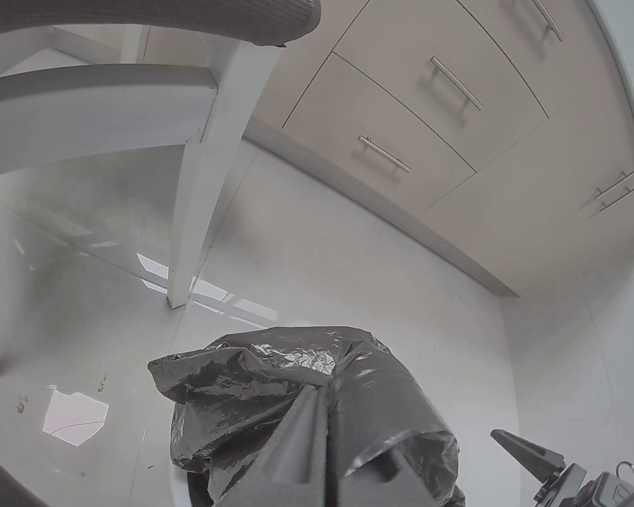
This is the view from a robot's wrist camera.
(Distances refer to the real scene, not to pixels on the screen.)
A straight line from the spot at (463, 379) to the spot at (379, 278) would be 45.1 cm long.
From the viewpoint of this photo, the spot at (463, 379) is 71.3 cm away.
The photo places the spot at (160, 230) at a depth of 44.4 cm.
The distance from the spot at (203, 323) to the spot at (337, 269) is 34.1 cm.
